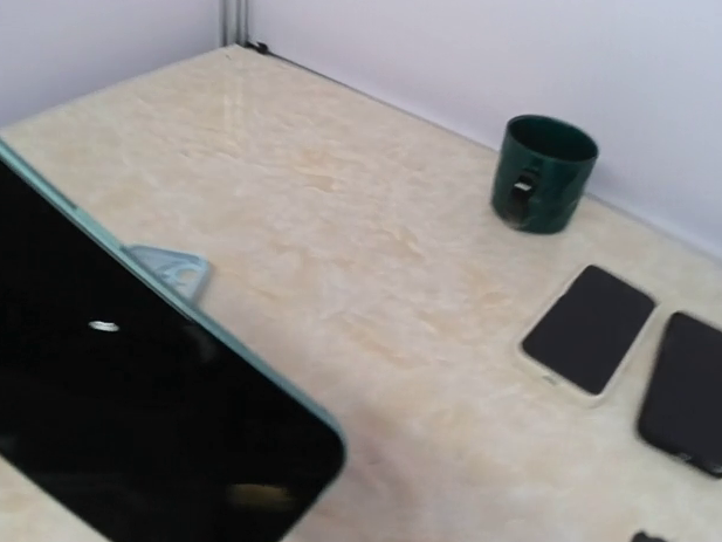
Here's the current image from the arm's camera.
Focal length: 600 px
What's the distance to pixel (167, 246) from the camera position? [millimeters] 487
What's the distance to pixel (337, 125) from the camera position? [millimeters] 675
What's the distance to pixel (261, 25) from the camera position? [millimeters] 827
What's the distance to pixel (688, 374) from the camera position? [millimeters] 420
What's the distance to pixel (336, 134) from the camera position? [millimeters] 661
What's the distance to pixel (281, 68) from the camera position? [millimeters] 786
